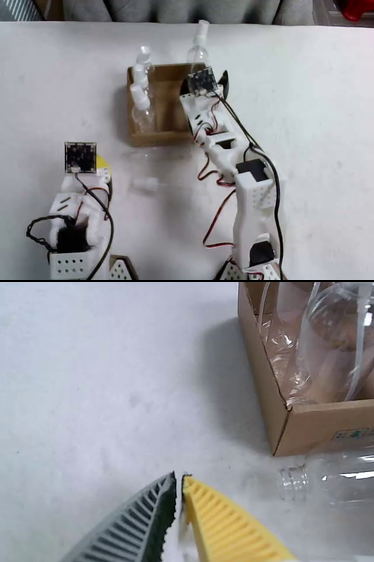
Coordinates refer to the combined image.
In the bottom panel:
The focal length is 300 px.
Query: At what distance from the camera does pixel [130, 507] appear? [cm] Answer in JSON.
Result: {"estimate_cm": 10.5}
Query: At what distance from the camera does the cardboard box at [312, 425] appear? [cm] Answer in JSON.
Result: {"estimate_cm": 15.9}
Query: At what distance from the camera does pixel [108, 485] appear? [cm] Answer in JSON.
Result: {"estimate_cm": 19.8}
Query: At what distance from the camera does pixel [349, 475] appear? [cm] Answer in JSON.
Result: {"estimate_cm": 18.0}
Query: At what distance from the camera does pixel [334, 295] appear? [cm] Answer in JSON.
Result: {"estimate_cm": 13.5}
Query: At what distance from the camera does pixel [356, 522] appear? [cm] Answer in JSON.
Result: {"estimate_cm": 16.7}
